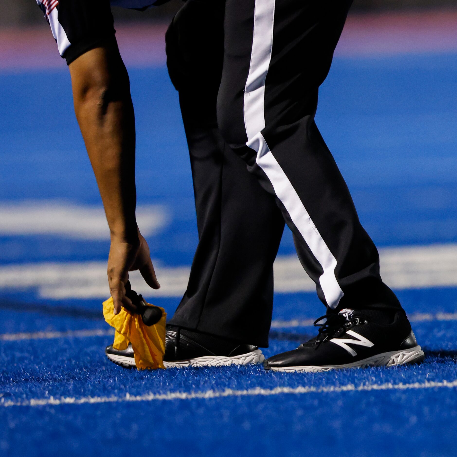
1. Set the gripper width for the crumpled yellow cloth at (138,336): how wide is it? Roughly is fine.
0.1 metres.
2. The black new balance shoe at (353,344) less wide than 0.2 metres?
Yes.
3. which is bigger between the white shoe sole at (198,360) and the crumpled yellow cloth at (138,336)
The white shoe sole.
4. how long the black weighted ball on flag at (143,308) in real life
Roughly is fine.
0.1 metres.
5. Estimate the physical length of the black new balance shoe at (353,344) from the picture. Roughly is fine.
0.3 metres.
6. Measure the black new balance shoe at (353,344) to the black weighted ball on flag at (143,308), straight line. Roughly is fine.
0.4 metres.
